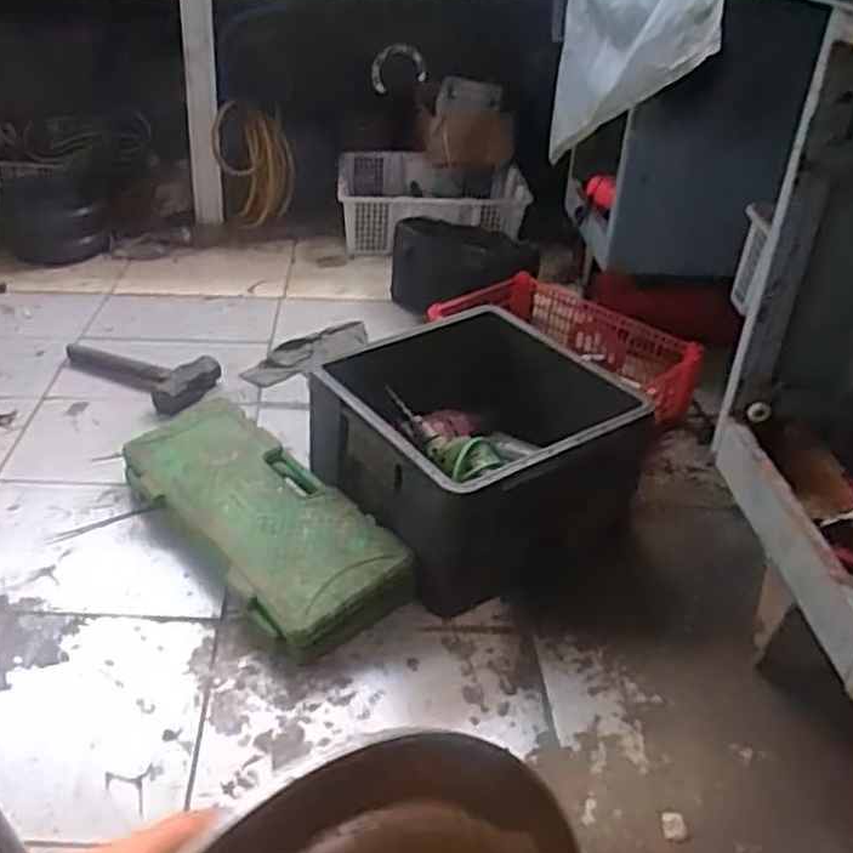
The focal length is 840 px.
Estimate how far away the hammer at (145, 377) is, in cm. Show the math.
Opposite edges: (67, 359), (221, 374)
Physical span across the line of sight ≈ 30.4 cm
Span in pixels = √((221 − 67)² + (374 − 359)²) = 155 px
Depth = focal length × physical span / span in pixels = 840 × 30.4 / 155 = 164.7 cm
